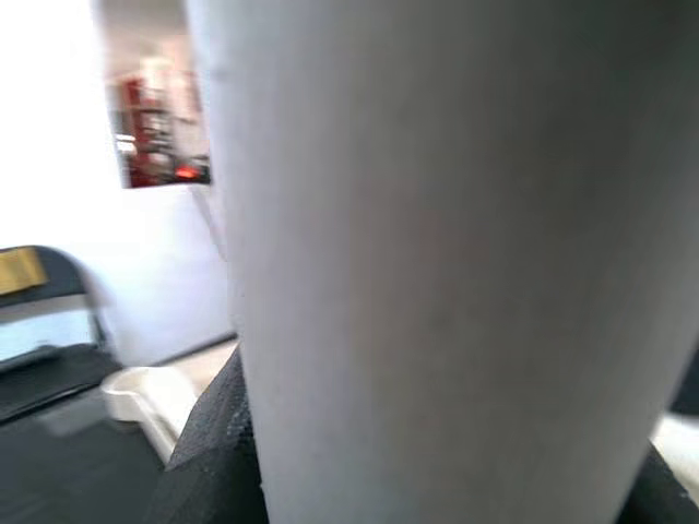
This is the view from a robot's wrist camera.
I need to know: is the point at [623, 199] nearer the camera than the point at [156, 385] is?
Yes.
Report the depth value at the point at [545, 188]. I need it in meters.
Approximately 0.042 metres.
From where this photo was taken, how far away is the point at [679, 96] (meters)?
Approximately 0.038 metres.
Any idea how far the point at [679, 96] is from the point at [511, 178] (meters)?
Approximately 0.015 metres.
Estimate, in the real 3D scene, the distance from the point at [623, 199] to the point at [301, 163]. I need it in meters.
Approximately 0.031 metres.
